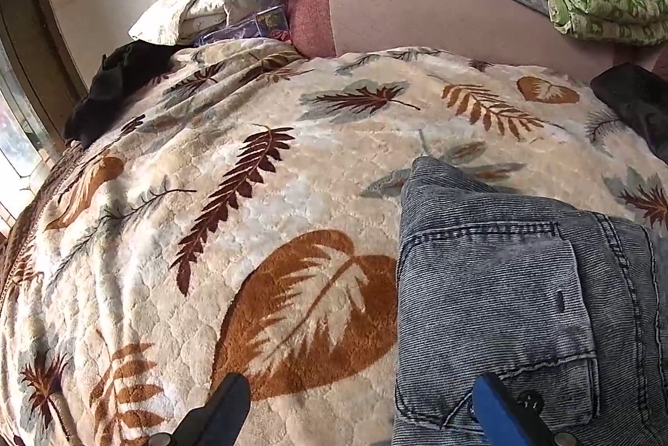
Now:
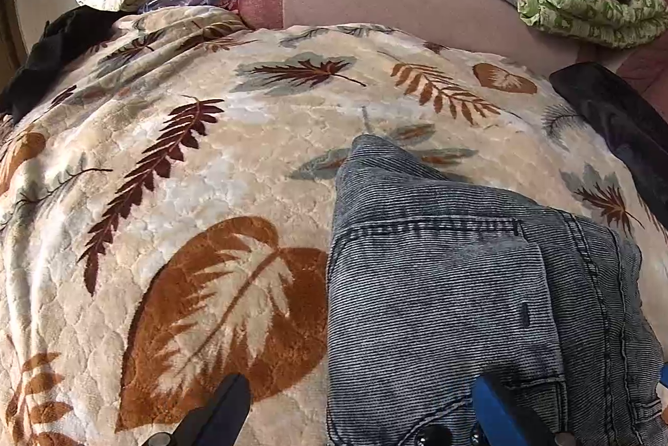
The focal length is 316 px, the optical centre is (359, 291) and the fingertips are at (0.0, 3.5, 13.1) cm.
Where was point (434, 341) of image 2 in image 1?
[484, 323]
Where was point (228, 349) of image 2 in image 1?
[312, 338]
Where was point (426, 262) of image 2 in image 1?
[476, 260]
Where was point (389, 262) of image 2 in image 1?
[446, 261]
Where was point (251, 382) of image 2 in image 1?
[331, 367]
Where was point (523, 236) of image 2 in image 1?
[560, 236]
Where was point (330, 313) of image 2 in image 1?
[399, 305]
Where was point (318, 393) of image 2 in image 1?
[388, 374]
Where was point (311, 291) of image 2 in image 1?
[383, 291]
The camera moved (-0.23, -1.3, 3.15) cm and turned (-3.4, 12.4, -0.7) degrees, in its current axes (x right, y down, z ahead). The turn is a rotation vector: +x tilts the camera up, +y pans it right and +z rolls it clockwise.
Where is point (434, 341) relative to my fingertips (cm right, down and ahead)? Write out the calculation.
In image 1: (484, 323)
Lens distortion: small
With the camera's turn undone = (484, 323) rotated by (3.4, -12.4, 0.7) degrees = (409, 304)
Parallax in y = 304 − 341 = -37 px
Pixels from centre = 304 − 291 = 13 px
Depth = (focal length × move down − pixels from centre × move ahead) ÷ parallax = (316 × (-1.3) − 13 × 3.15) ÷ (-37) = (-410.8 − 40.95) ÷ (-37) = -451.75 ÷ (-37) = 12.2 cm
Right of the camera = (x − centre x) × depth ÷ focal length = (434 − 359) × 12.2 ÷ 316 = 2.9 cm
Down from the camera = (y − centre y) × depth ÷ focal length = (341 − 291) × 12.2 ÷ 316 = 1.9 cm
Offset = (right, down, depth) − fingertips = (2.9, 1.9, 12.2) − (0.0, 3.5, 13.1) = (2.9, -1.6, -0.9) cm
Between the fingers? maybe
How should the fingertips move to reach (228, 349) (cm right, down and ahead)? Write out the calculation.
In image 1: (312, 338)
Lens distortion: too large to triangulate
Estimated depth ≈ 15.3 cm
Right of the camera ≈ -6.9 cm
Down from the camera ≈ 3.0 cm
Offset = (right, down, depth) − fingertips = (-6.9, 3.0, 15.3) − (0.0, 3.5, 13.1) = (-6.9, -0.5, 2.2) cm
Between the fingers? no
